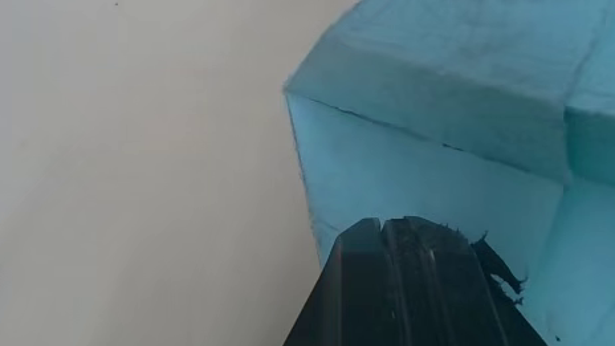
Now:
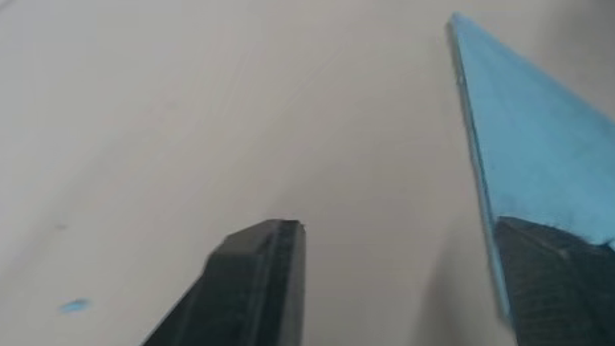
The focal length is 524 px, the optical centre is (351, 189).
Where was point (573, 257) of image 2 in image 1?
on the gripper
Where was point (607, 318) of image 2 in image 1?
on the gripper
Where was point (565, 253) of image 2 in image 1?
on the gripper
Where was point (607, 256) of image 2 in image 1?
on the gripper
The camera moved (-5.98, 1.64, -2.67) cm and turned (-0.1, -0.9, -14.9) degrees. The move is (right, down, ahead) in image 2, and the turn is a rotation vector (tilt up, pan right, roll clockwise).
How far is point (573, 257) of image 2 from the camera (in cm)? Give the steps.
Match in image 1: it moves with the camera, so can't triangulate
Estimated depth ≈ 7.2 cm
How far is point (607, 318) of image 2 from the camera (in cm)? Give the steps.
Match in image 1: it moves with the camera, so can't triangulate
Estimated depth ≈ 6.3 cm
